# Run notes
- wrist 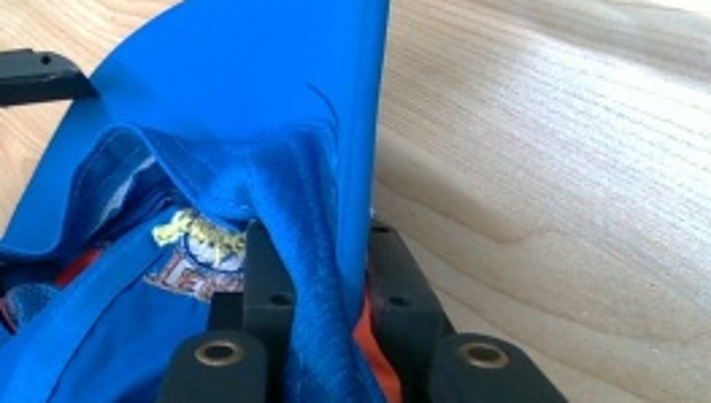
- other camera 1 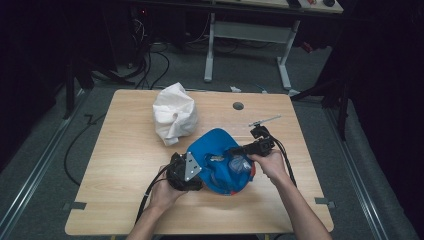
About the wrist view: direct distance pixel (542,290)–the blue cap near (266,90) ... 10.4 cm
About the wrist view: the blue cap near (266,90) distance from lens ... 15.5 cm
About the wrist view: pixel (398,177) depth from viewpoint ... 22.7 cm
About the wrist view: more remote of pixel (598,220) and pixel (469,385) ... pixel (598,220)
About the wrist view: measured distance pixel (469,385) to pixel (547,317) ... 12.7 cm
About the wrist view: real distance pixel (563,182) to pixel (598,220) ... 1.7 cm
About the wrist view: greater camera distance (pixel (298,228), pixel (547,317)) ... pixel (547,317)
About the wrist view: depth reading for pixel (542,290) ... 19.0 cm
